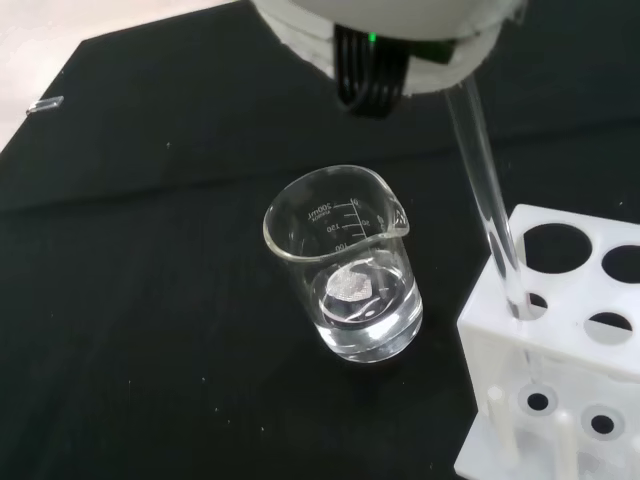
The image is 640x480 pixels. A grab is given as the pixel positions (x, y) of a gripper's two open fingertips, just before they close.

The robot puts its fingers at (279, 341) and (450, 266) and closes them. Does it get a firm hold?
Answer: No

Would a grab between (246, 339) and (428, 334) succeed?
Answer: No

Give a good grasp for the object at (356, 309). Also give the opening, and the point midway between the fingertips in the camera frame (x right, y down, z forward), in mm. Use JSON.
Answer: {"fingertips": [[263, 280], [420, 215]], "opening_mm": 90, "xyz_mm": [10, 4, 324]}

